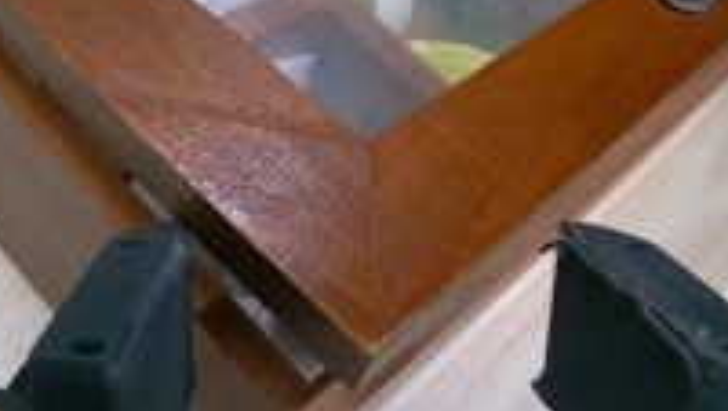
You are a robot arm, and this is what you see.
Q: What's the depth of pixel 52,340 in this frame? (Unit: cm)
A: approximately 7.1 centimetres
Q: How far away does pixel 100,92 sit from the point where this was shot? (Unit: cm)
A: approximately 9.7 centimetres
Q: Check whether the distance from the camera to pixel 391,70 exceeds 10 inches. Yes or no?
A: no
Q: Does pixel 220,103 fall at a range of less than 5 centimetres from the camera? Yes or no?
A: no
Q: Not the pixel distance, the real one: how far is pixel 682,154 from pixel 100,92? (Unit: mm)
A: approximately 196 millimetres
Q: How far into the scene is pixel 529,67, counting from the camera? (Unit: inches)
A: approximately 5.1 inches
